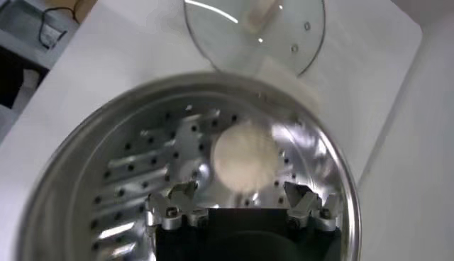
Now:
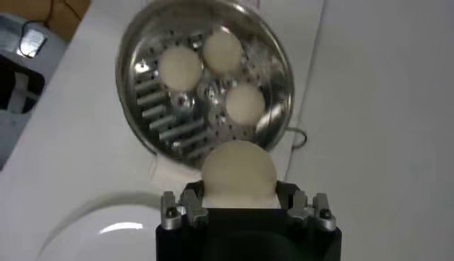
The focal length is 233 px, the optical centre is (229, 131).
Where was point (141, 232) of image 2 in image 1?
out of view
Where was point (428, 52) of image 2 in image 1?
out of view
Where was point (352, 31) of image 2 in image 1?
out of view
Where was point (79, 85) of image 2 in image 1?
[47, 143]
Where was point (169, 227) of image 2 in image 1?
on the gripper
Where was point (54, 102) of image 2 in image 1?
[8, 164]
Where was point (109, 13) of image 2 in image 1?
[105, 41]
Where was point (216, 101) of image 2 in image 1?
hidden
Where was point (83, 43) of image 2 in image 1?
[62, 83]
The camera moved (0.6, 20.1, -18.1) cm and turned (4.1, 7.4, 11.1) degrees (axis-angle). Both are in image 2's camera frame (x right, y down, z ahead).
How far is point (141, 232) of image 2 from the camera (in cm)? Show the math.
In image 1: out of view, so can't triangulate
Depth ≈ 48.9 cm
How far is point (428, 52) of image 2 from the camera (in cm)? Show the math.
In image 1: out of view, so can't triangulate
Depth ≈ 89.4 cm
